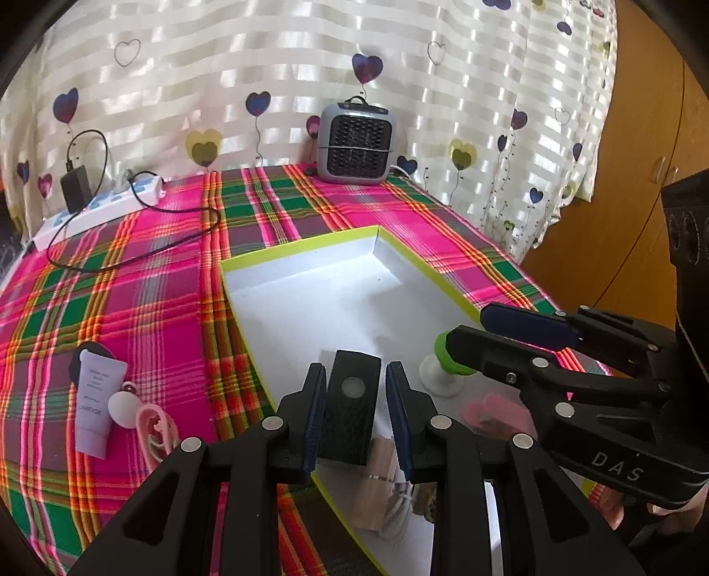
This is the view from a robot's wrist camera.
[request] Work out whether point (309, 438) or point (318, 261) is the more distant one.
[reply] The farther one is point (318, 261).
[request] How far is point (309, 438) to point (218, 436)?
[reply] Roughly 3.6 inches.
[request] Camera-to-point (532, 229) range?
[reply] It's about 27.7 inches away.
